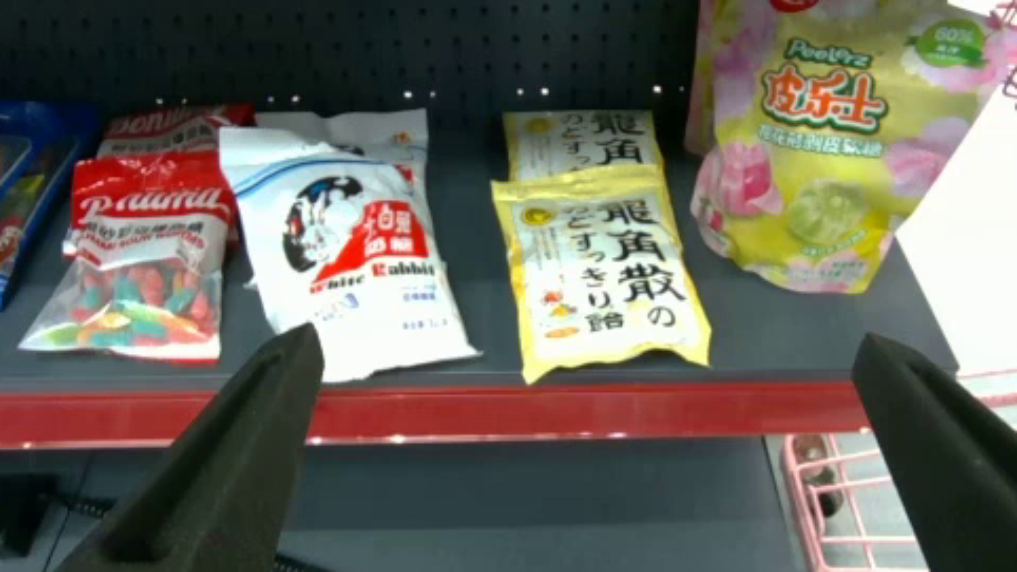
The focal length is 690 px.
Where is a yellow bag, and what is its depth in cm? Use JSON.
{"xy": [606, 294], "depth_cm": 46.8}
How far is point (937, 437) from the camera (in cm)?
10.5
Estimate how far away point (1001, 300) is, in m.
1.161
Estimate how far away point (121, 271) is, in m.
0.464
